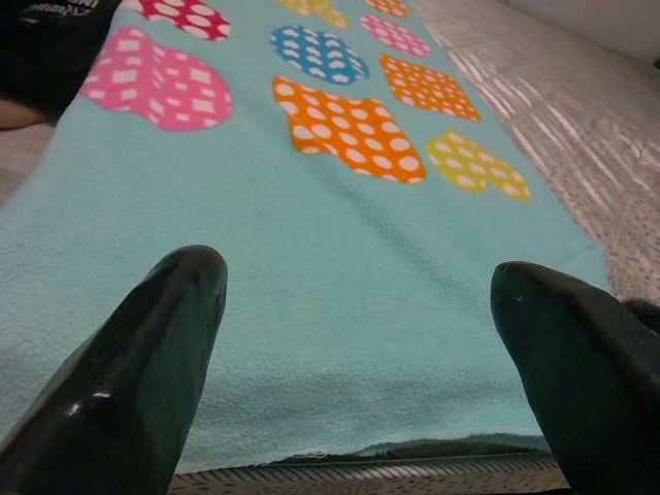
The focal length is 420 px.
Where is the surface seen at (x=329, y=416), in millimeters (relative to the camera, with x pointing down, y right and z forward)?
(89, -3, 222)

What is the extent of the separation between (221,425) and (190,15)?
1.421 feet

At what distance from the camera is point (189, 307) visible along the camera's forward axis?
7.7 centimetres

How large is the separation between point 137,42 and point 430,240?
0.307m

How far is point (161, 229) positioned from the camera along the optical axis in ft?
0.797

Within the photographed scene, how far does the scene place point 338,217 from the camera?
1.020 ft

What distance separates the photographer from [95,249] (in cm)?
21.8

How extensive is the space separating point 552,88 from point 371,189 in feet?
2.270

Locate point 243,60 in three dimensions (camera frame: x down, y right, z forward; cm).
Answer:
(-19.3, -9.3, 42.9)

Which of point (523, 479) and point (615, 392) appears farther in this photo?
point (523, 479)

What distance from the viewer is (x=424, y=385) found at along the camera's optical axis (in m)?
0.244

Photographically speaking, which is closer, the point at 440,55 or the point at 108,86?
the point at 108,86

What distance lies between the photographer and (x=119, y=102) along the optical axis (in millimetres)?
304

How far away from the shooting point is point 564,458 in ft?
0.243

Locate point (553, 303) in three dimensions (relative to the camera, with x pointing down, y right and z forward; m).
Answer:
(0.010, 0.040, 0.076)

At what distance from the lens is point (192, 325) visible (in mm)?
79

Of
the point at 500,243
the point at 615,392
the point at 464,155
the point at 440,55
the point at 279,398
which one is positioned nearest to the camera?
the point at 615,392

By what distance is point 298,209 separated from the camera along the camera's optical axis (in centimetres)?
30.0

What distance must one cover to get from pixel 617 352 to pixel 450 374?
202 mm

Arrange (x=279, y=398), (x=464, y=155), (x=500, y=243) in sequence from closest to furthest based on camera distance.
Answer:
(x=279, y=398), (x=500, y=243), (x=464, y=155)

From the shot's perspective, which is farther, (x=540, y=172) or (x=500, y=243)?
(x=540, y=172)

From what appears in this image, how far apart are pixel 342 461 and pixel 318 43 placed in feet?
1.576

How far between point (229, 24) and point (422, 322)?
1.329 feet
